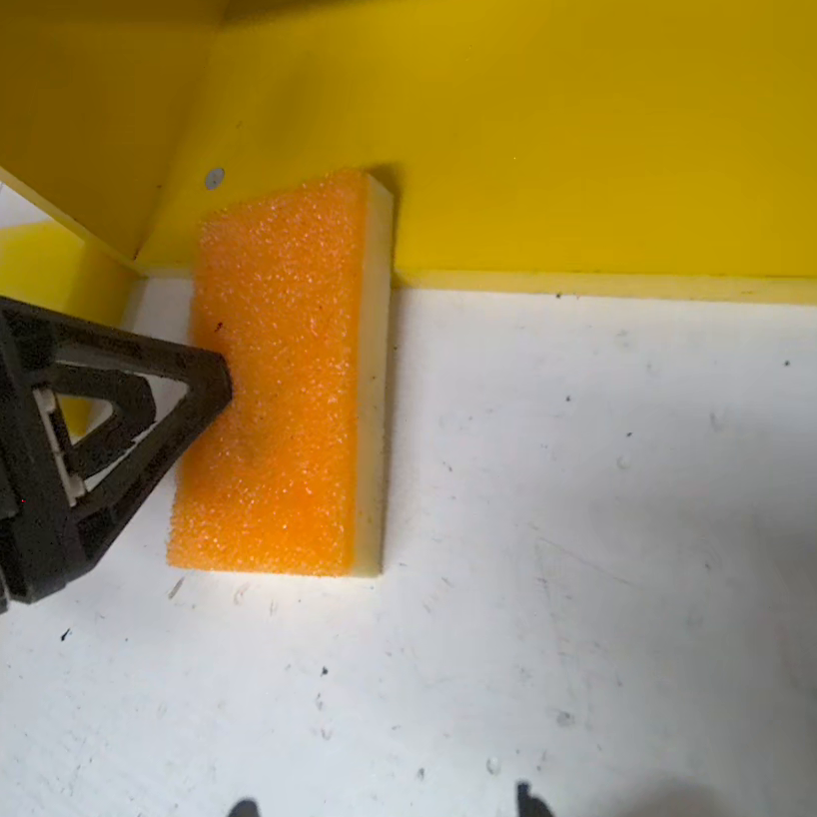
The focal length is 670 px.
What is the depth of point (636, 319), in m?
0.19
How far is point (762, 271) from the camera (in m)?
0.17
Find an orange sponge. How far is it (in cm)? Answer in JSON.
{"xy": [280, 478], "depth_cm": 20.3}
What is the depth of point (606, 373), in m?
0.19
